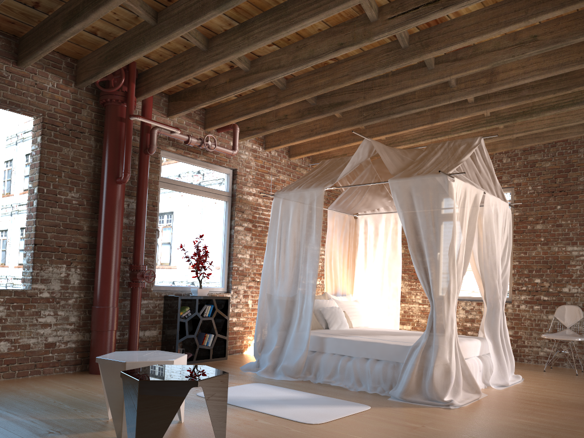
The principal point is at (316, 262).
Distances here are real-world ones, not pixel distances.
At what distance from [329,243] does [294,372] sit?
217 cm

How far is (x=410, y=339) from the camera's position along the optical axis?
17.4 ft

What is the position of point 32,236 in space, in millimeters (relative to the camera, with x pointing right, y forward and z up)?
(-2920, 5154, 268)

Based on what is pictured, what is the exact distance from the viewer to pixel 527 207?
25.0ft

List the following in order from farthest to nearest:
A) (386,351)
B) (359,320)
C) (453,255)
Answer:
(359,320), (386,351), (453,255)

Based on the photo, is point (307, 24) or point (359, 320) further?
point (359, 320)

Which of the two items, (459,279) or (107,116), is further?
(107,116)

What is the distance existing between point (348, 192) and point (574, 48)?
2.98m

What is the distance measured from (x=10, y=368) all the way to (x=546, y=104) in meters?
6.79

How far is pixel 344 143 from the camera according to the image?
754cm

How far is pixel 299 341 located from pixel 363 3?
3351 millimetres

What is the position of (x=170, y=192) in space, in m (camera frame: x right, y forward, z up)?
(-1.90, 6.52, 0.91)

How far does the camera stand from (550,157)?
7462mm

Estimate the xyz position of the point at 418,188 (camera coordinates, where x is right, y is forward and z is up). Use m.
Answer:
(0.98, 4.83, 0.71)

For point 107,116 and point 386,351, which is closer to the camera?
point 386,351

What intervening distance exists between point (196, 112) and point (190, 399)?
4008 millimetres

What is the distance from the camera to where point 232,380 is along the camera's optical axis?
5300 millimetres

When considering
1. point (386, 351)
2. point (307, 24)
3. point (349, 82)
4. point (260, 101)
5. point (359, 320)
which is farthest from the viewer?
point (359, 320)

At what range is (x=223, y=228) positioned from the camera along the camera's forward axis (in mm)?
7227

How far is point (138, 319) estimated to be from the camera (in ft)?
18.9

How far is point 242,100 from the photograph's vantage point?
6.40 m

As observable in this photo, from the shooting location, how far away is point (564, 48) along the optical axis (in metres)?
5.17

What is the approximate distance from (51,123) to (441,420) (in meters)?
4.80
